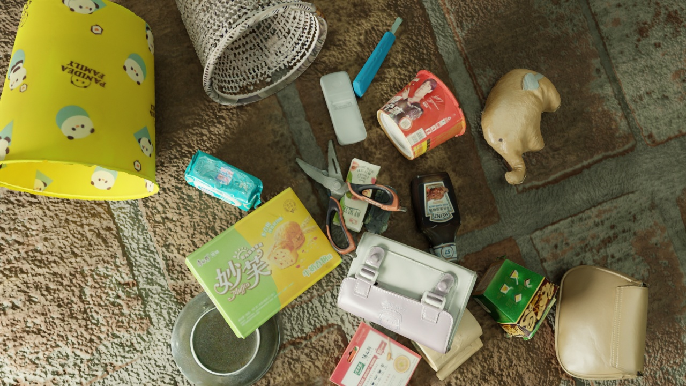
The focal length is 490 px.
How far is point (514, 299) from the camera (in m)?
0.838
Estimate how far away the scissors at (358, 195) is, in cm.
84.4
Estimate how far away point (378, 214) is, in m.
0.878
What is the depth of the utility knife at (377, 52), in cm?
93.2
